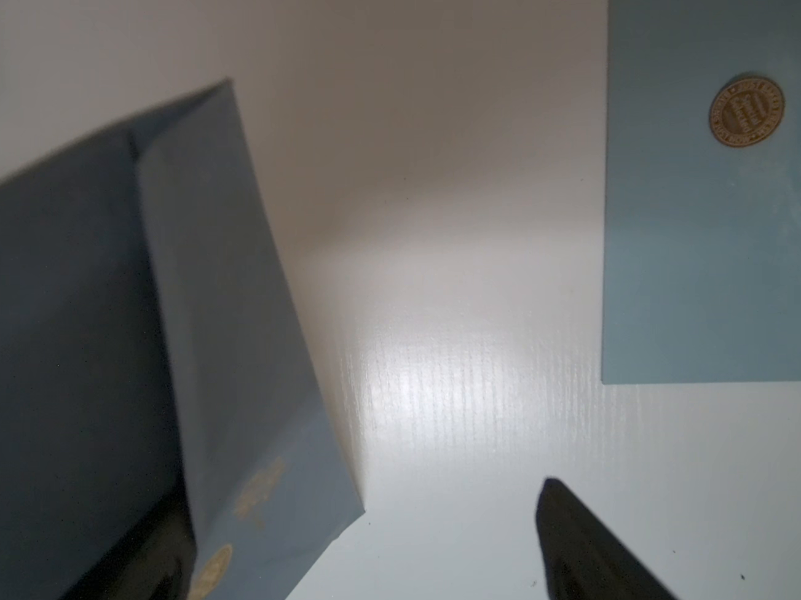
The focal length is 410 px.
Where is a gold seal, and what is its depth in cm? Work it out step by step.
Location: (750, 104)
Edges: (732, 82), (761, 140)
Size in the image = √((761 − 732)² + (140 − 82)²) = 65 px
Actual size ≈ 2.7 cm
Distance from the camera = focal length × actual size / size in the image = 410 × 2.7 / 65 = 17.0 cm
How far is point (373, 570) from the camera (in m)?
0.227
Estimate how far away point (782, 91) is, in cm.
17.3
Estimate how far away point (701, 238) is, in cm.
18.7
